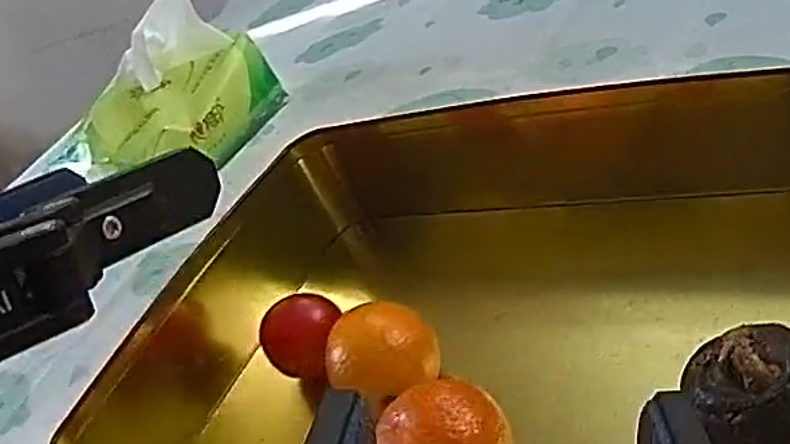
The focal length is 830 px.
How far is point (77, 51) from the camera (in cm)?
134.9
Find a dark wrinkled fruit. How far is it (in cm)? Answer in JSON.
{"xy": [758, 395], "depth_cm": 18.4}
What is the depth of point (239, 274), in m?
0.303
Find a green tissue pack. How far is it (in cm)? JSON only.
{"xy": [185, 103], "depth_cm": 45.7}
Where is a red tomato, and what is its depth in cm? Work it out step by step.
Position in the image: (299, 334)
Edge pixels: (285, 373), (307, 293)
Apparent size = sqrt((307 - 285)^2 + (373 - 293)^2) = 83 px
True size ≈ 2.9 cm
Distance = focal length * true size / apparent size = 830 * 2.9 / 83 = 29.0 cm
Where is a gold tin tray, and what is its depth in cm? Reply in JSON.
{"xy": [614, 150], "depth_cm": 28.7}
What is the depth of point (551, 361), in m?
0.254
